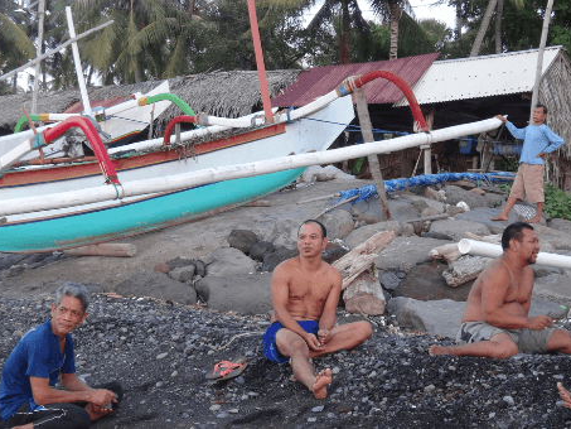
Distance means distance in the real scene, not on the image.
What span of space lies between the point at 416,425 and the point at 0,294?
583 centimetres

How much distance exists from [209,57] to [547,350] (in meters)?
20.8

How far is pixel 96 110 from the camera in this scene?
1174cm

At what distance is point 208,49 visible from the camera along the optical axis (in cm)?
2325

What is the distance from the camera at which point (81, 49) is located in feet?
95.4

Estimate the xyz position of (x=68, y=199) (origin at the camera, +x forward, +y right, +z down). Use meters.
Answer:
(5.94, -1.91, -0.13)

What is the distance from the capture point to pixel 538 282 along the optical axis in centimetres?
682

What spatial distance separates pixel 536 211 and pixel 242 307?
4.89 m

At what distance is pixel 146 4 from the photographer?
1059 inches

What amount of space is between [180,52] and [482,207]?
17.9 metres

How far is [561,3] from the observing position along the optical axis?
1991cm

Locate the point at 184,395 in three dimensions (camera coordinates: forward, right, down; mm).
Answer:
(4108, -619, 1115)

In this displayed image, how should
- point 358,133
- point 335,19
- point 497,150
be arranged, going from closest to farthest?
point 497,150 < point 358,133 < point 335,19

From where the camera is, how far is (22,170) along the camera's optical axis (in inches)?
329

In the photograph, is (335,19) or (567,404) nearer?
(567,404)

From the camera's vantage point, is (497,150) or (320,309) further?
(497,150)

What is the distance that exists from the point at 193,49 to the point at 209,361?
22.9 m

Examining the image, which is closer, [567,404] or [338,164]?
[567,404]

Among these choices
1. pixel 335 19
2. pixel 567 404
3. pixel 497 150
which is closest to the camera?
pixel 567 404

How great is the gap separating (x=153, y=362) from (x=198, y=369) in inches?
16.3

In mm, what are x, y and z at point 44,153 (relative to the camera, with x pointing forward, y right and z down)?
(11648, -4144, -1055)

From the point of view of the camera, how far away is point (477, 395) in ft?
11.6

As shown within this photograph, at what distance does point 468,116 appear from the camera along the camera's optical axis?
15.7 metres
